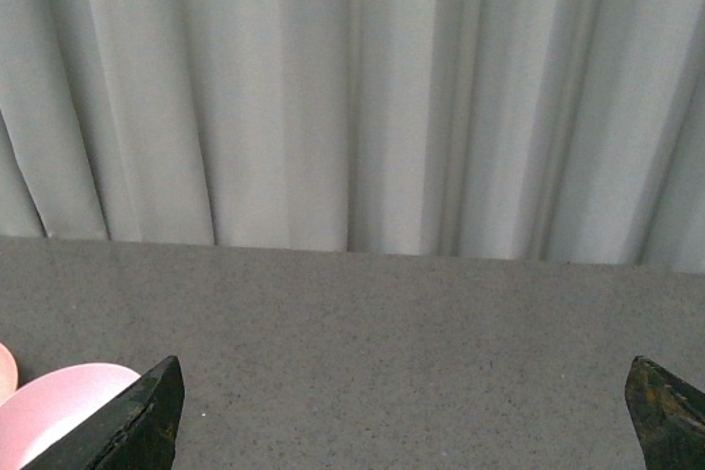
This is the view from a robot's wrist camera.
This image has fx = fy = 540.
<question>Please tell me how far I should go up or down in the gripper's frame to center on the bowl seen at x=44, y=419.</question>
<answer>down by 26.6 cm</answer>
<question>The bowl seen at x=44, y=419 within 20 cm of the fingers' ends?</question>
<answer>no</answer>
